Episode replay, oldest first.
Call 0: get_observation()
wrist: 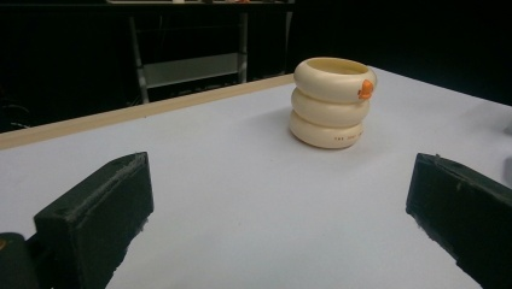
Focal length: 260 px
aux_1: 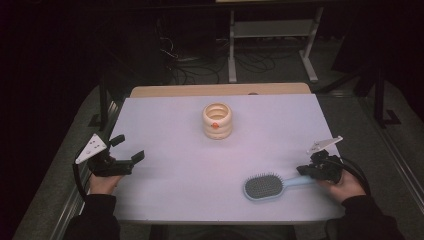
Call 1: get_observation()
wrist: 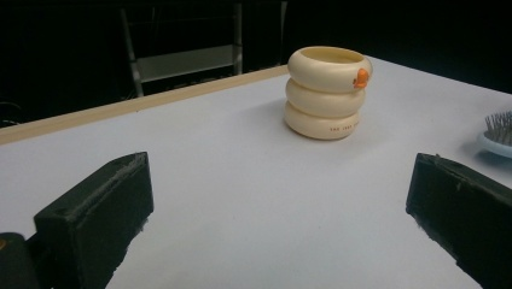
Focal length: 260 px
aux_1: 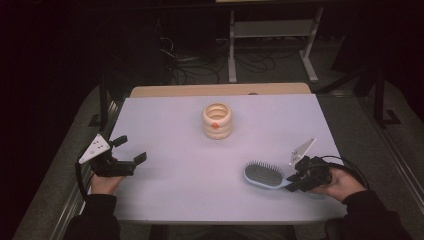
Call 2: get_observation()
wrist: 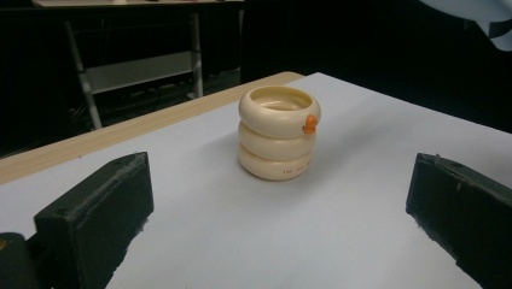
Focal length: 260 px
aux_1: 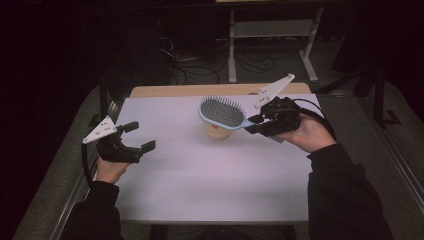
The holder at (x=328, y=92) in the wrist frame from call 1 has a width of 9.6 cm.
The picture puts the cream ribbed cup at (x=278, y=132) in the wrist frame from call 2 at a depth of 29.8 cm.
